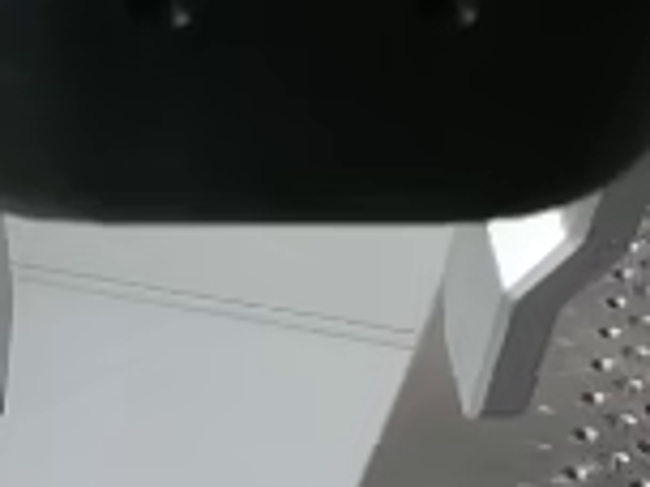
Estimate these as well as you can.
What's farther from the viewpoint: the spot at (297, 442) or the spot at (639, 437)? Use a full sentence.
From the camera's viewpoint, the farther of the spot at (297, 442) and the spot at (639, 437) is the spot at (297, 442).

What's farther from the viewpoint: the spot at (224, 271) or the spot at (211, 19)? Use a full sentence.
From the camera's viewpoint, the farther of the spot at (224, 271) and the spot at (211, 19) is the spot at (224, 271).

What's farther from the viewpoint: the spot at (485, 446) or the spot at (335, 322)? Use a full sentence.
From the camera's viewpoint, the farther of the spot at (485, 446) and the spot at (335, 322) is the spot at (335, 322).

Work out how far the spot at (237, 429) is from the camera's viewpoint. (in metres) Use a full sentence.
The depth of the spot at (237, 429) is 1.52 metres.

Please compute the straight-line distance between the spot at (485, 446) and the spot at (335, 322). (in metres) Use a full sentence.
Measured point to point, the spot at (485, 446) and the spot at (335, 322) are 1.21 metres apart.

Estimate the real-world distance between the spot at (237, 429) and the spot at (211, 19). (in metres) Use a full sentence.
The direct distance between the spot at (237, 429) and the spot at (211, 19) works out to 1.46 metres.

